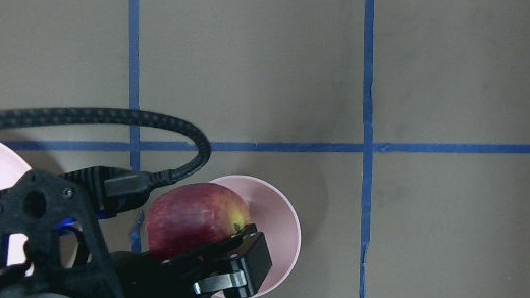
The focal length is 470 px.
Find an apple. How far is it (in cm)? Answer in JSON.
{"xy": [201, 213], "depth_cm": 34.8}
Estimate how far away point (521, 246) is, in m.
0.51
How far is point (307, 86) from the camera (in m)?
0.49
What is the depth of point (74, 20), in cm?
47.4
